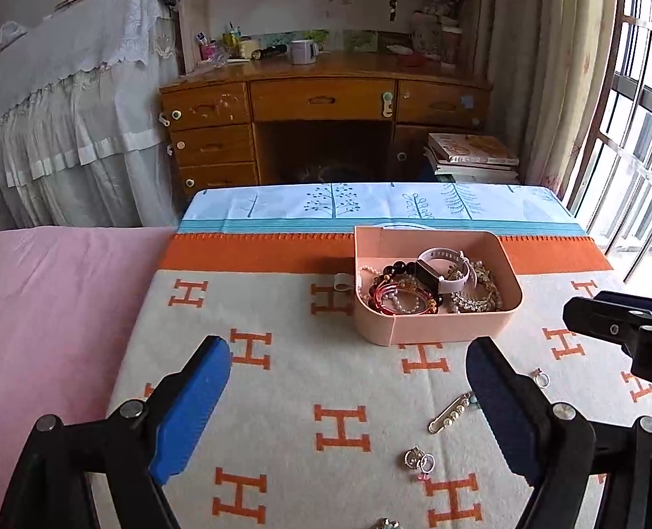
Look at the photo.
Q: distance between the spot at pixel column 326, row 16 and the spot at pixel column 224, row 171?
a. 183 centimeters b. 86 centimeters
Answer:
b
How far into the scene is the spot at pixel column 157, row 145, counting from the camera?
a. 196 centimeters b. 323 centimeters c. 119 centimeters d. 531 centimeters
Answer:
c
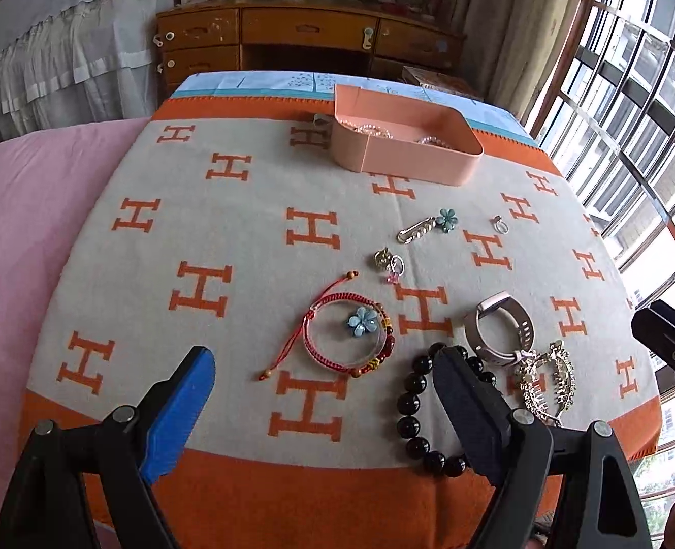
Q: distance between the spot at pixel column 317, row 143 and the spot at pixel column 473, row 406?
a. 13 centimeters b. 34 centimeters c. 21 centimeters
Answer:
b
How far into the scene is the spot at pixel column 200, row 263, counting from the camera?
a. 11 centimeters b. 52 centimeters c. 24 centimeters
Answer:
c
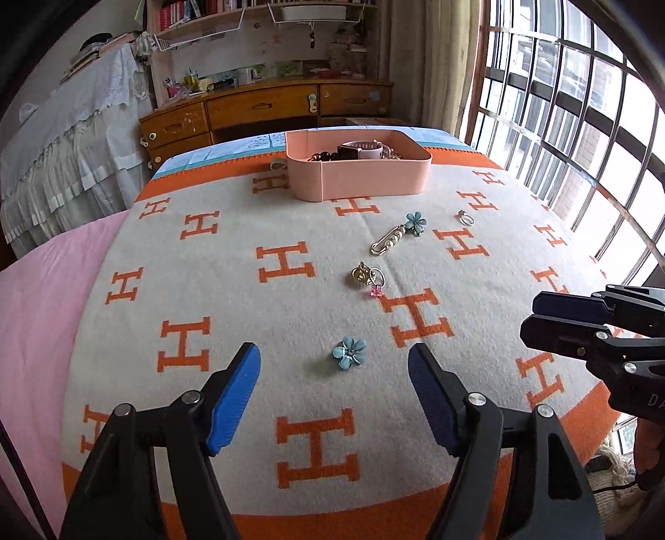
Q: distance between the spot at pixel column 323, row 382 and the spot at pixel column 257, row 211?
a. 20 centimeters b. 105 centimeters c. 35 centimeters d. 60 centimeters
Answer:
a
How far into the scene is the spot at pixel column 225, row 133, counting from the camera?
a. 199 centimeters b. 99 centimeters c. 400 centimeters d. 807 centimeters
Answer:
b
